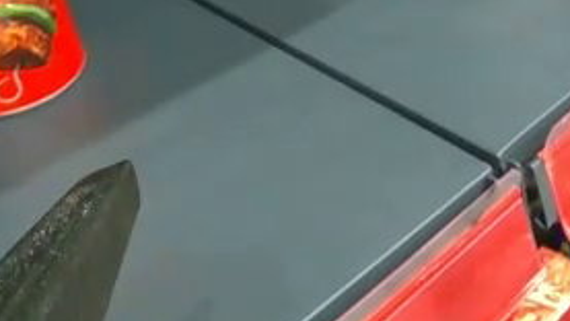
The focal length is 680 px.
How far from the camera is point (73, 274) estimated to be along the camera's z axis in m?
0.102

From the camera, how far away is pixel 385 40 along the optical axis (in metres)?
0.290

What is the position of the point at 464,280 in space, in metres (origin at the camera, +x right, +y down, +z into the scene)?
(0.059, 0.040, 0.216)

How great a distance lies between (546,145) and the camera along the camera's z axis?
0.797 ft

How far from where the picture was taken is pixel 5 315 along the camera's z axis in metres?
0.091

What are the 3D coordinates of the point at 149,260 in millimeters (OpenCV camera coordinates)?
(-42, 32, 215)

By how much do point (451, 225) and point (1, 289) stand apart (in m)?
0.145

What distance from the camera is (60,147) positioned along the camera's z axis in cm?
26.2

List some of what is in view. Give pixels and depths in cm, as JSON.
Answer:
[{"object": "bare grey shelf", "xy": [303, 120], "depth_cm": 25.6}]

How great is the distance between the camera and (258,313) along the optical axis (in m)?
0.193

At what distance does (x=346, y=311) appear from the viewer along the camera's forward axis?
7.67 inches

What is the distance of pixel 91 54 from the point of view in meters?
0.307

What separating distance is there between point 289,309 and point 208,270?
3.0 cm

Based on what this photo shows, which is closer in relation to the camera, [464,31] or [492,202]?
[492,202]

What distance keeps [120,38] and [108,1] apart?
34 mm

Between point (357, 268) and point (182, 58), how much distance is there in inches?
5.40
